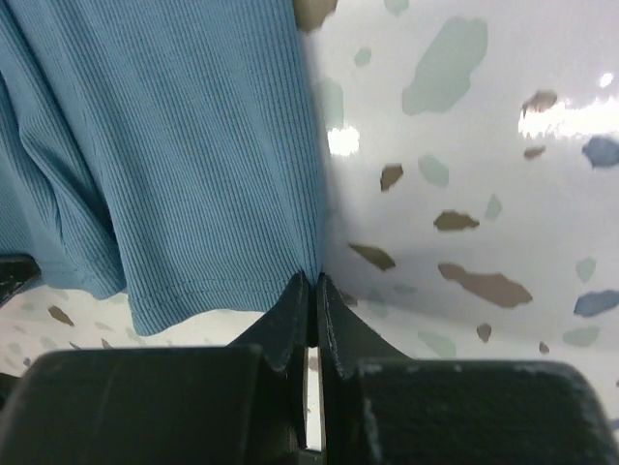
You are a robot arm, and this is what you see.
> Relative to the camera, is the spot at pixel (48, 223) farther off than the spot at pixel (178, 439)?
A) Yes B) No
A
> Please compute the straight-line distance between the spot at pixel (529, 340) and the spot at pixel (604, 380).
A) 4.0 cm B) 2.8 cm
B
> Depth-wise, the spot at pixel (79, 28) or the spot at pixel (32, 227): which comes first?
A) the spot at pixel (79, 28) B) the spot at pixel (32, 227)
A
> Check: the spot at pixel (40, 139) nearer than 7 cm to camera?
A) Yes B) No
B
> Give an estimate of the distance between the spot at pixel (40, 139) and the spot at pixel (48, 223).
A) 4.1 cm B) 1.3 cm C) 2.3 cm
A
